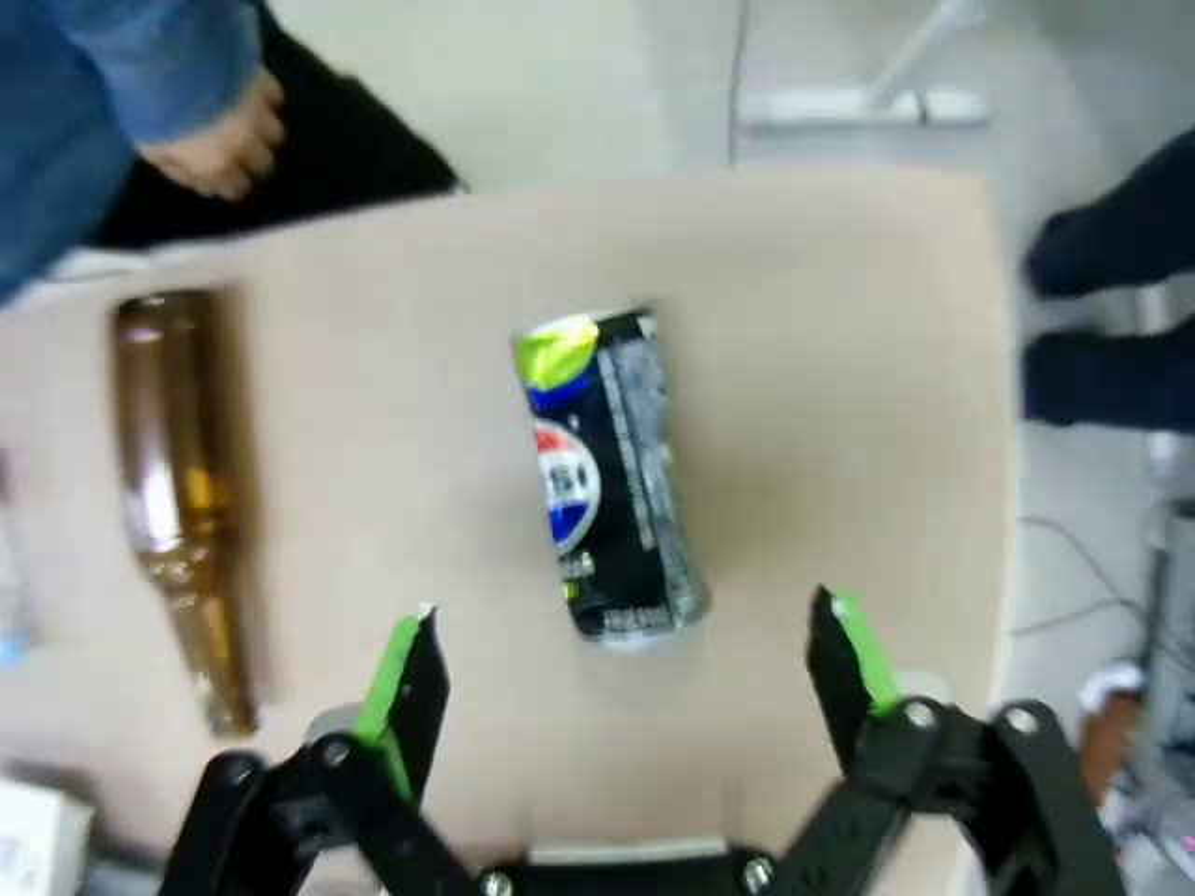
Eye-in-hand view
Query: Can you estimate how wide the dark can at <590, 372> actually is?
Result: 4.1cm
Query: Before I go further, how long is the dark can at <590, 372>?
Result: 10.8cm
